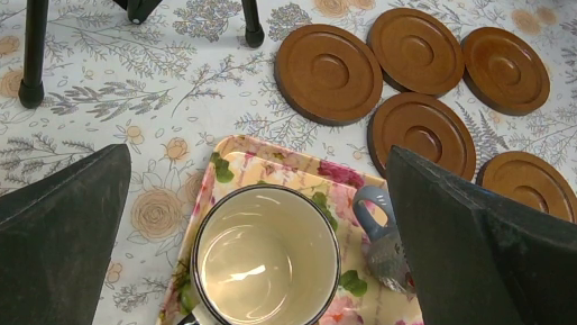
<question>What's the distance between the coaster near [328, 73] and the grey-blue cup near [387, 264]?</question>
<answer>18.9 centimetres</answer>
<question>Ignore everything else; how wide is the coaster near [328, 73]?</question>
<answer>10.8 centimetres</answer>
